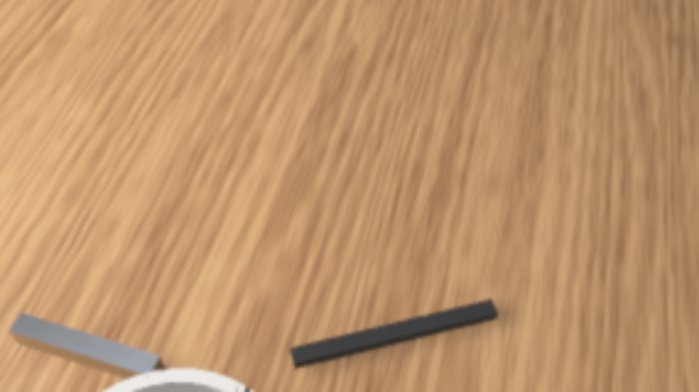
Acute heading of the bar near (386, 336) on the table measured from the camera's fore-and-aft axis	76°
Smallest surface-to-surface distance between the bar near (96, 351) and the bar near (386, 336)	5.8 cm
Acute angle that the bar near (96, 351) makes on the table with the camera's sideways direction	19°
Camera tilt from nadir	41°
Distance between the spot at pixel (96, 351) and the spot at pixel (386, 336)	13.2 cm
